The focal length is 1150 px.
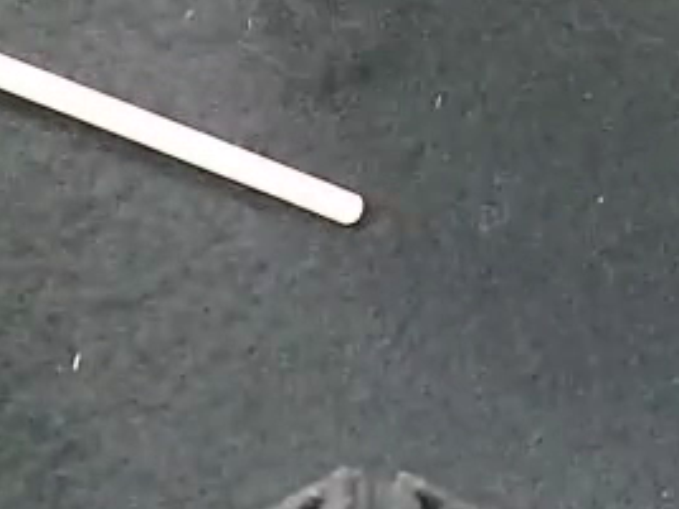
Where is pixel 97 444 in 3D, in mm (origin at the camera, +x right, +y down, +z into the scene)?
(-39, 31, 188)

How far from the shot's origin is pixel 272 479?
0.187 m

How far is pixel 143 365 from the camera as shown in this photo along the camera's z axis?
193 millimetres

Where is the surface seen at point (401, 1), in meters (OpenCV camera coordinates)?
(0.012, -0.048, 0.224)

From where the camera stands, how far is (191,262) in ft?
0.659

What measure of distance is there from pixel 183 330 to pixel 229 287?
0.035 feet

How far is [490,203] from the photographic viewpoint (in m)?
0.208

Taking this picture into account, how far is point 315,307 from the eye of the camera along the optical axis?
19.9 centimetres

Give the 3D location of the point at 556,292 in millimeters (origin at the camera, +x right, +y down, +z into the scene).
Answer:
(38, 7, 203)

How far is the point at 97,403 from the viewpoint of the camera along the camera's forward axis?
190 mm

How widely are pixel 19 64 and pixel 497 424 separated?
104 millimetres

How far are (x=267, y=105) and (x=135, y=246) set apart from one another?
0.036 meters

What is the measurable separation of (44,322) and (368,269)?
54mm

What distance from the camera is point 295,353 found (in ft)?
0.641

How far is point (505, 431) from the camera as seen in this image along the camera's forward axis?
192 mm

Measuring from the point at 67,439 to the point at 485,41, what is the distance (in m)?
0.106

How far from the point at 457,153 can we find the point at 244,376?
2.25 inches

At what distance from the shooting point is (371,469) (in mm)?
188
